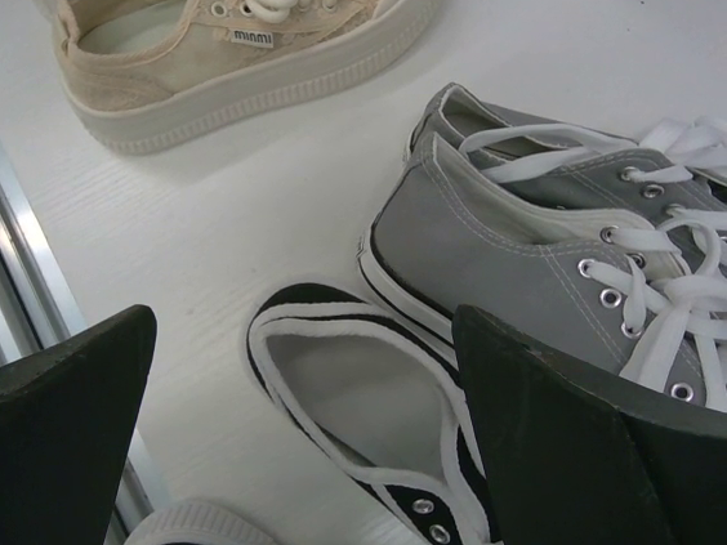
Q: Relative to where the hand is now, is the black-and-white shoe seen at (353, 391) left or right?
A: right
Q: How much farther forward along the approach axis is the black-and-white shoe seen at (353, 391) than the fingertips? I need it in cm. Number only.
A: 4.2
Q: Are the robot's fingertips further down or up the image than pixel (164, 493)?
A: up
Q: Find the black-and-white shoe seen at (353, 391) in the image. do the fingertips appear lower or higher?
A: higher
